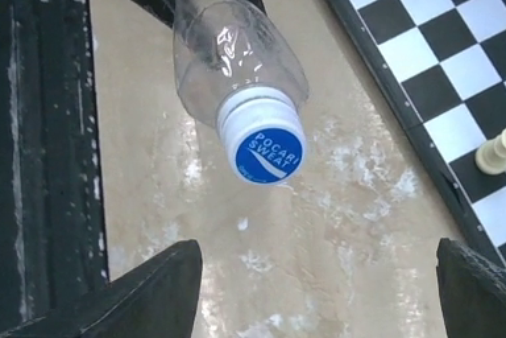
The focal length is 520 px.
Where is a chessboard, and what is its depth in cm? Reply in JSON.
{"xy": [484, 11], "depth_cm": 41.0}
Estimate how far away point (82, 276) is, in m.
0.394
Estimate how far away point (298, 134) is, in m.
0.183
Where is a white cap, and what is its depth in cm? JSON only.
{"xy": [261, 132], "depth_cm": 17.8}
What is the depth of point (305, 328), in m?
0.387
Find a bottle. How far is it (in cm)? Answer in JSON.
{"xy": [240, 79], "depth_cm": 19.9}
